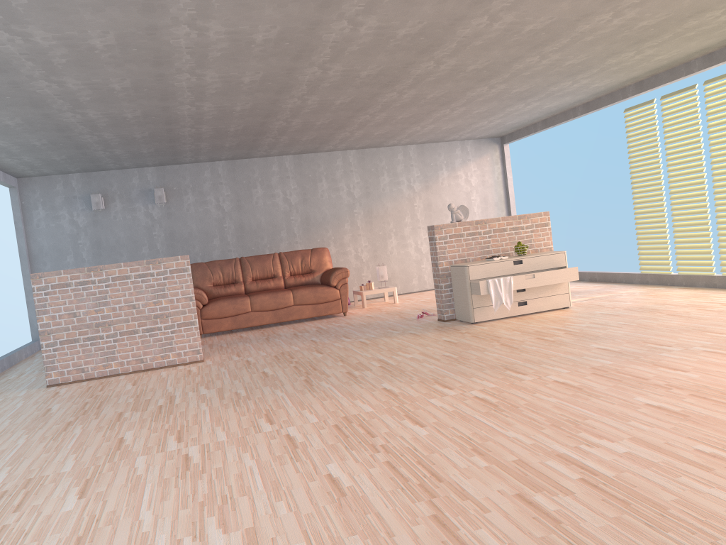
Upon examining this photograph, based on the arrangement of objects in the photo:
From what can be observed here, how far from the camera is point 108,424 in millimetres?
4134

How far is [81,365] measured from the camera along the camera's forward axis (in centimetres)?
587

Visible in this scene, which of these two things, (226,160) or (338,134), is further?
(226,160)

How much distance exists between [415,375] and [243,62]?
8.92ft

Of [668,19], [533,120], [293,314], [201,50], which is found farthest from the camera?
[533,120]

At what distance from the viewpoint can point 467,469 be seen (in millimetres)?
2601

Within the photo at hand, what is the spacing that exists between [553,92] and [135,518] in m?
6.76

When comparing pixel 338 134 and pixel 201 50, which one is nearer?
pixel 201 50

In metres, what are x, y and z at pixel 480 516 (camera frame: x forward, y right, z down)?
(2.16, 0.40, 0.84)

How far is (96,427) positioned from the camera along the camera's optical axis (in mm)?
4078

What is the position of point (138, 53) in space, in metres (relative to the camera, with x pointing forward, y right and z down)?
(4.38, -1.56, -1.52)

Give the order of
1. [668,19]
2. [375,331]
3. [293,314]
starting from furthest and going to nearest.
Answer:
1. [293,314]
2. [375,331]
3. [668,19]

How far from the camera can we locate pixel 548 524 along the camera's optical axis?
205 centimetres

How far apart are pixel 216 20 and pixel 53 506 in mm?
2899

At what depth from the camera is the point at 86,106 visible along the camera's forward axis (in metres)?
5.58

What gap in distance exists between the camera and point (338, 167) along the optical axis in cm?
1022

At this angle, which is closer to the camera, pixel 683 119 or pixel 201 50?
pixel 201 50

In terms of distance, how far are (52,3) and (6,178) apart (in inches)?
233

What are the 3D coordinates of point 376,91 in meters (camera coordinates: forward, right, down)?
(6.37, 0.13, -1.84)

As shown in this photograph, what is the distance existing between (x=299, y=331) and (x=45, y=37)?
14.4 ft

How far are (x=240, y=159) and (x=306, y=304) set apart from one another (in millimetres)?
2867

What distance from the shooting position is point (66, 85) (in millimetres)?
4906

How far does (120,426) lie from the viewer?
403 cm
